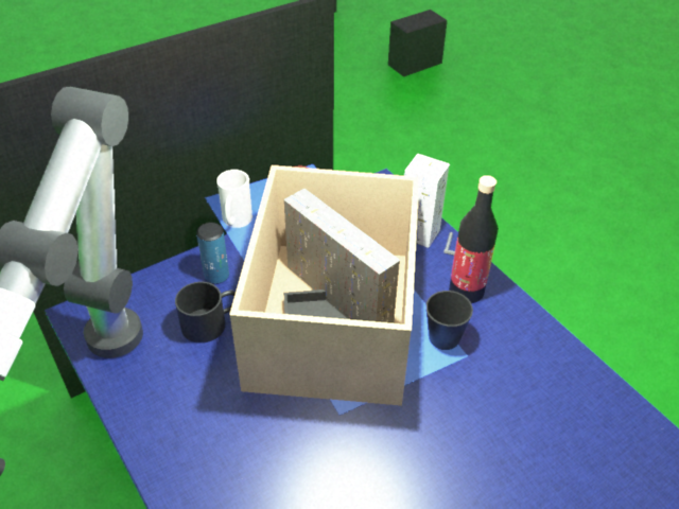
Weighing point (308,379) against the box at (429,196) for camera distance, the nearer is point (308,379).
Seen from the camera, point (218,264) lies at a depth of 1.5 meters.
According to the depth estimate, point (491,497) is 1.2 meters from the camera.
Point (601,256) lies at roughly 2.5 meters from the camera.
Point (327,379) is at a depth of 1.3 meters.
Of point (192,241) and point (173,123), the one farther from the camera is point (192,241).
